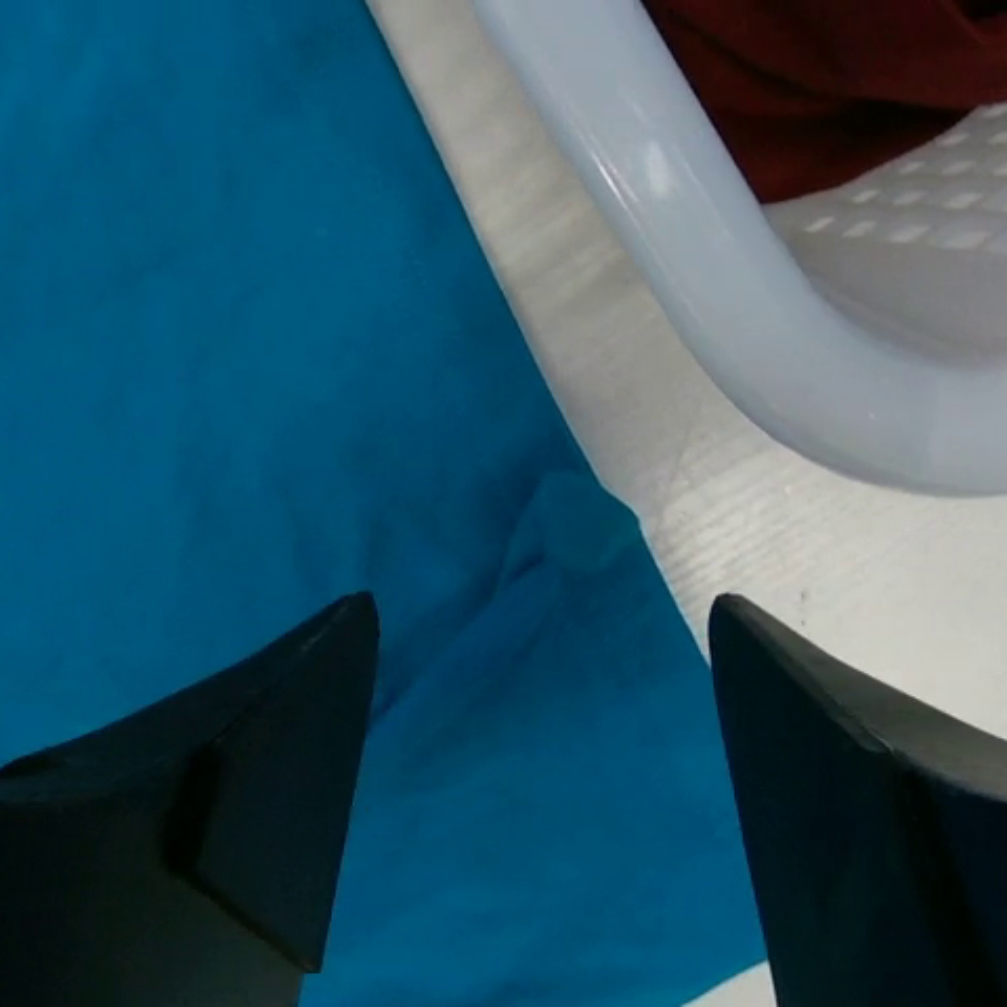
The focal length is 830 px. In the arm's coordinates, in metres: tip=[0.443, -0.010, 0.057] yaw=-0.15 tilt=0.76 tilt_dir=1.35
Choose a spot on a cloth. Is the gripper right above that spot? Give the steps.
Cloth: at (204, 382)
Where the gripper would land: (532, 572)
Offset right in the picture ≈ -0.070 m
Offset up in the picture ≈ 0.043 m
Picture right, in the arm's axes = (cos(yaw), sin(yaw)) = (cos(-0.15), sin(-0.15)) = (0.989, -0.149)
Picture up, in the arm's axes = (-sin(yaw), cos(yaw)) = (0.149, 0.989)
Move = offset right × picture right + offset up × picture up = -0.070 × (0.989, -0.149) + 0.043 × (0.149, 0.989) = (-0.063, 0.053) m
Goal = tip + move = (0.443, -0.010) + (-0.063, 0.053) = (0.380, 0.043) m
Length of the move = √((-0.063)² + 0.053²) = 0.082 m
Lined up (within 0.02 m)? 0.082 ≥ 0.02, so no
